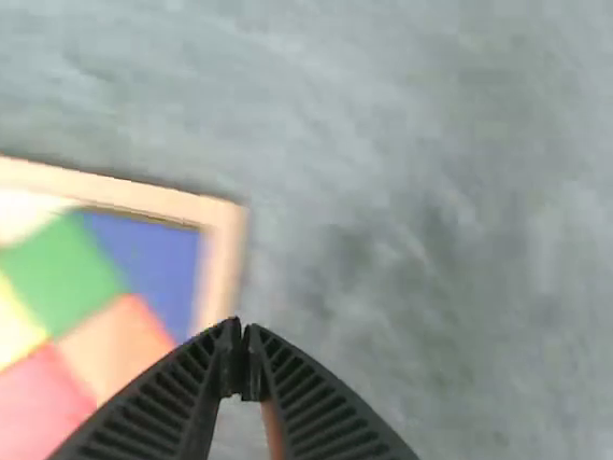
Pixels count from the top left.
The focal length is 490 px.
The green square is roughly 3.4 cm across.
The distance between the lens and the green square is 18.1 cm.
